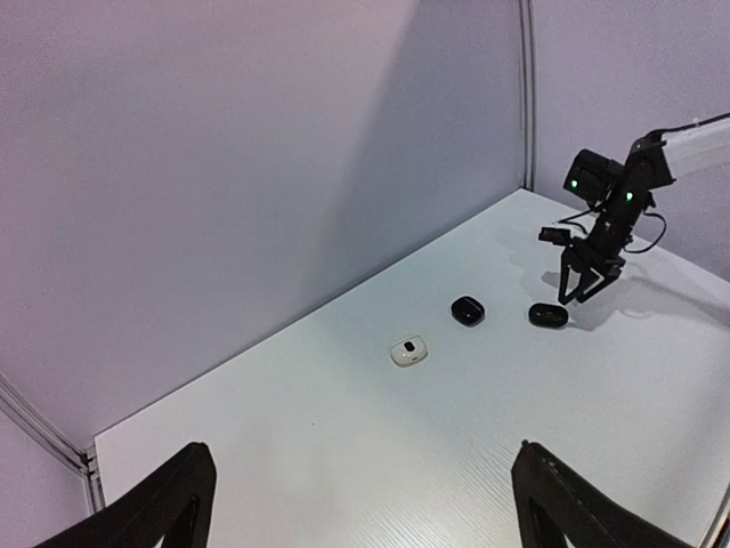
Q1. Compute the depth of the spot at column 413, row 363 in camera coordinates.
A1. 57.3 centimeters

Q2. What's the range from the camera to the spot at column 461, row 421?
A2. 47.9 centimeters

Q3. nearer the camera? the spot at column 678, row 232 or the spot at column 204, row 272
A3. the spot at column 204, row 272

Q4. So how far away from us is the spot at column 325, row 35 in this picture?
A4. 50.1 centimeters

Q5. What's the camera's distance to the spot at column 143, row 83?
A5. 39.1 centimeters

